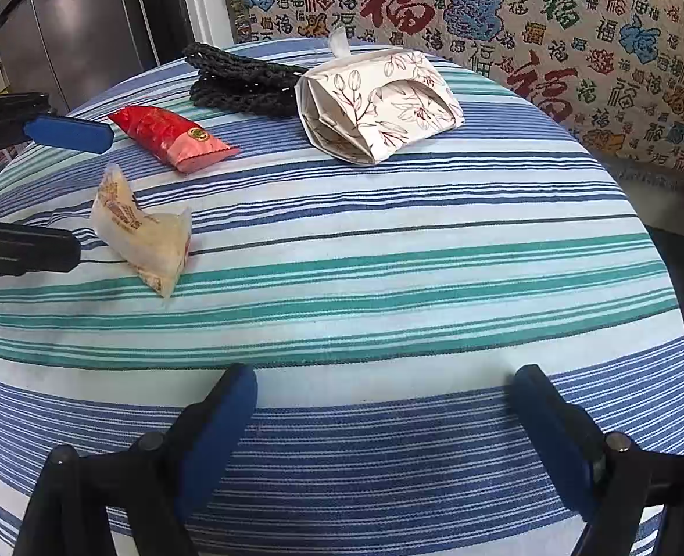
Taking depth into account, the beige wrapper at (139, 237) and the spot at pixel (620, 96) are 0.640 m apart.
The beige wrapper at (139, 237) lies at roughly 0.136 m from the camera.
The depth offset of the spot at pixel (267, 264) relative to the spot at pixel (555, 501) is 0.068 m.
Measured from the camera, the closer of the spot at pixel (620, 96) and the spot at pixel (158, 124) is the spot at pixel (158, 124).
Relative to the camera, the spot at pixel (677, 156) sits at a depth of 0.408 m.
Seen from the camera, the spot at pixel (188, 114) lies at a depth of 0.253 m.
